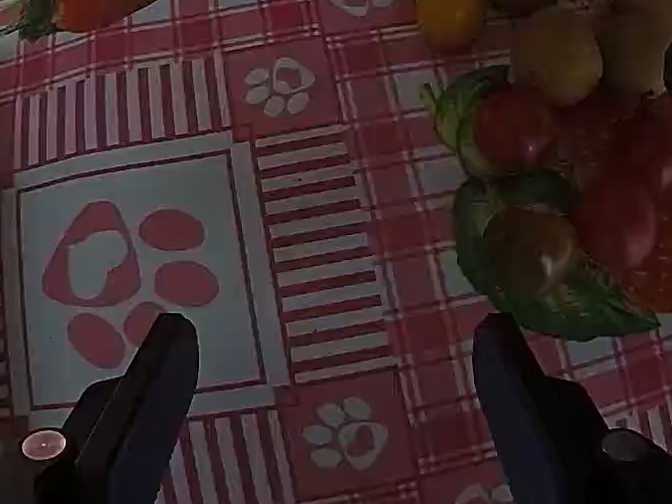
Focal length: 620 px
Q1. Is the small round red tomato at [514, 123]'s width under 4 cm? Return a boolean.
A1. true

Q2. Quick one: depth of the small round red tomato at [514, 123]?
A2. Roughly 14.7 cm from the viewpoint.

